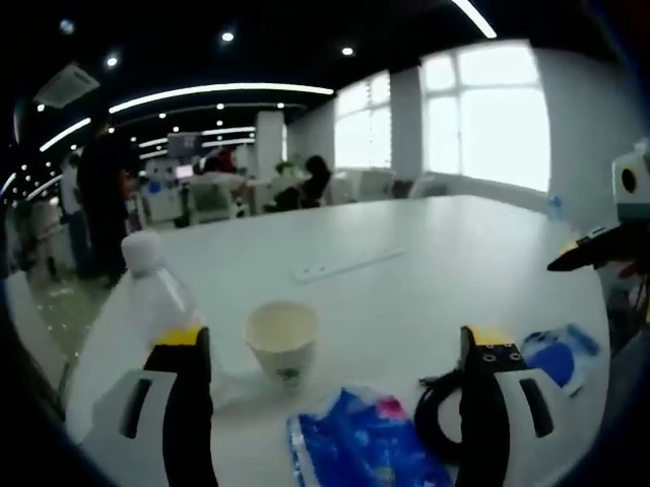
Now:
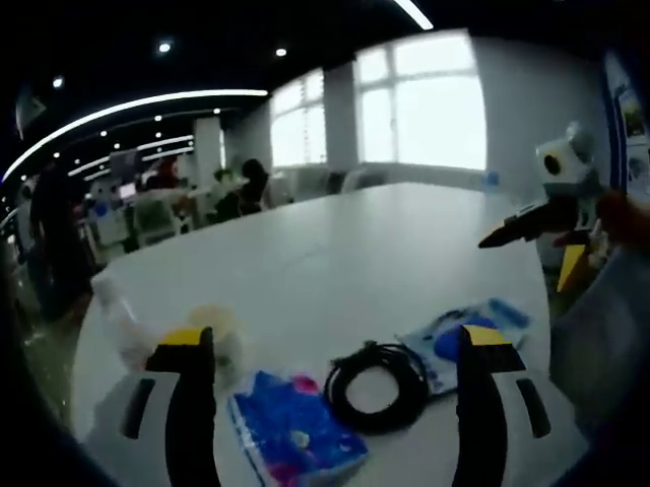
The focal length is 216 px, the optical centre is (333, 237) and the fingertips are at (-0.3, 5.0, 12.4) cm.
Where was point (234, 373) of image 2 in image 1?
[298, 386]
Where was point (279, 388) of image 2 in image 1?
[361, 411]
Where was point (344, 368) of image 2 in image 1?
[436, 389]
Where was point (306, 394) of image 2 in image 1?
[391, 420]
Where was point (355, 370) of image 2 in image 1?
[446, 392]
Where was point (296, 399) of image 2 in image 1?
[379, 425]
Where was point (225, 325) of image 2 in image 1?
[301, 329]
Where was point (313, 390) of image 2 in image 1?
[399, 415]
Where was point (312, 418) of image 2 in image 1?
[397, 449]
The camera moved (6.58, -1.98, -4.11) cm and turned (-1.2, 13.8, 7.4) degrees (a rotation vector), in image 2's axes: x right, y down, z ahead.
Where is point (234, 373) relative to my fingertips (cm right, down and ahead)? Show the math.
In image 1: (298, 386)
Lens distortion: too large to triangulate
Depth ≈ 20.5 cm
Right of the camera ≈ -12.2 cm
Down from the camera ≈ 16.7 cm
Offset = (right, down, depth) - fingertips = (-12.2, 16.7, 20.5) - (-0.3, 5.0, 12.4) = (-11.9, 11.7, 8.1) cm
Would closing now pinch that exact spot? no
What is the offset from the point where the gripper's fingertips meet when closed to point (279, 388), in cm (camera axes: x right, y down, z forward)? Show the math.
In image 1: (361, 411)
Lens distortion: too large to triangulate
Depth ≈ 18.4 cm
Right of the camera ≈ -5.7 cm
Down from the camera ≈ 16.0 cm
Offset = (right, down, depth) - fingertips = (-5.7, 16.0, 18.4) - (-0.3, 5.0, 12.4) = (-5.4, 11.0, 6.0) cm
Would closing now pinch that exact spot? no
